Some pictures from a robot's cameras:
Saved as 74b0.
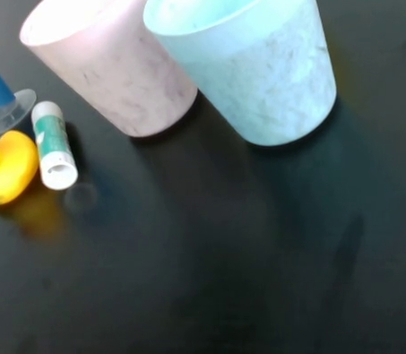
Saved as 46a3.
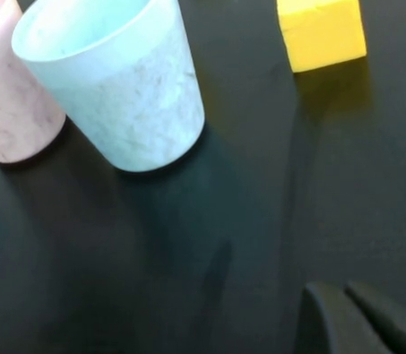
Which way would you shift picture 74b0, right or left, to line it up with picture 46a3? left
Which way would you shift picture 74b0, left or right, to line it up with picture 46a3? left
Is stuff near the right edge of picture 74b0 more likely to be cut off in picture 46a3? no
